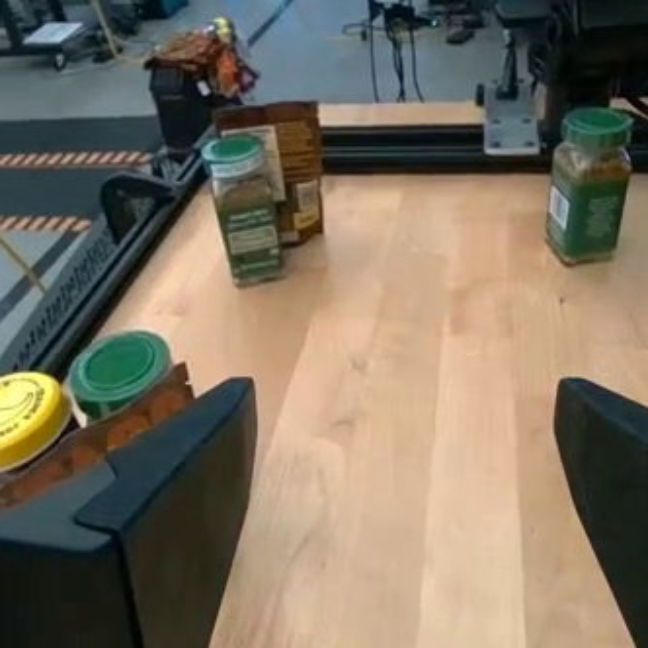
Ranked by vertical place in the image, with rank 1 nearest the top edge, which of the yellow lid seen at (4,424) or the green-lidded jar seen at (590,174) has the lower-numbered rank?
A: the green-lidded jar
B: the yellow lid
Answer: A
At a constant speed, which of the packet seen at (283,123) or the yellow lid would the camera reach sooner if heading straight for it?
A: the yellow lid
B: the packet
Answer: A
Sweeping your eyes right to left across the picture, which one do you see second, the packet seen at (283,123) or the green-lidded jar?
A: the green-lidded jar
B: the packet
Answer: B
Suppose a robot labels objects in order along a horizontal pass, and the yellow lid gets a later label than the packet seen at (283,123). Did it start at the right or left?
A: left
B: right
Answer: B
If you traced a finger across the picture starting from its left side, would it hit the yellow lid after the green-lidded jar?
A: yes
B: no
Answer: B
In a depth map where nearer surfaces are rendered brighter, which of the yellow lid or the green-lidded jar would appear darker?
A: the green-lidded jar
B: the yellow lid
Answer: A
